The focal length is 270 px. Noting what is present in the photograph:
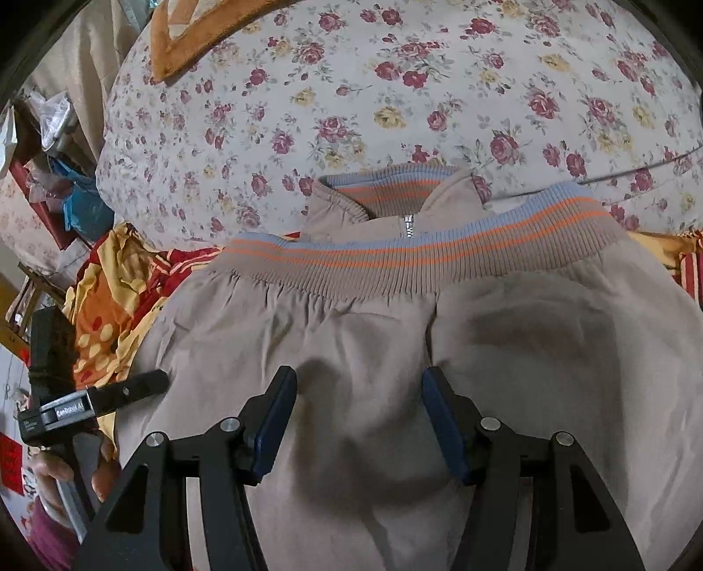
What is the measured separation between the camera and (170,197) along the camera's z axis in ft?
1.238

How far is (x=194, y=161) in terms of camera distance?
329mm

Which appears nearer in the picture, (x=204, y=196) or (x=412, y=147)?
(x=412, y=147)

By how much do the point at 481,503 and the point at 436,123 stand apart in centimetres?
24.5

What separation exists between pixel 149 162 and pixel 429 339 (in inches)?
23.15

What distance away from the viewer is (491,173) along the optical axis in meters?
0.191

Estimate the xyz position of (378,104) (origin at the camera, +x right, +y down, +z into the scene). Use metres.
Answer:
(0.023, -0.165, 0.207)

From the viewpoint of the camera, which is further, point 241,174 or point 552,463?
point 241,174

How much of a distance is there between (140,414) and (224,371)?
10.3 cm

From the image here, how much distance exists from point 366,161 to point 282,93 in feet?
0.446

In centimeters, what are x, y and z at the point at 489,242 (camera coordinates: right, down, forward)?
(8.8, -2.8, 15.6)

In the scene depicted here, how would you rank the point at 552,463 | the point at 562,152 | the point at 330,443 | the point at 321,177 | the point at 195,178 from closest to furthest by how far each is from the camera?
1. the point at 552,463
2. the point at 330,443
3. the point at 562,152
4. the point at 321,177
5. the point at 195,178

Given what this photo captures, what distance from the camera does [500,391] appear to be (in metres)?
0.105

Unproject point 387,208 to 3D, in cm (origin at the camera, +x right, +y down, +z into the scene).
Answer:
(3.2, -6.8, 23.1)

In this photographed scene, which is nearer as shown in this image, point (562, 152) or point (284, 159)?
point (562, 152)

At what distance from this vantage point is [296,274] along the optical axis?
0.657 feet

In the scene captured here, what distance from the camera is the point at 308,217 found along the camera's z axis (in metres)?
0.257

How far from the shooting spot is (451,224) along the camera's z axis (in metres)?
0.176

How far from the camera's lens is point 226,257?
0.229 metres

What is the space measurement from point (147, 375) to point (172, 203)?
1.130ft

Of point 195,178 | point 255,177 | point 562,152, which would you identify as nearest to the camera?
point 562,152

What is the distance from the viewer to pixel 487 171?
0.629 ft

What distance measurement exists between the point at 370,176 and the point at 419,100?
0.085m
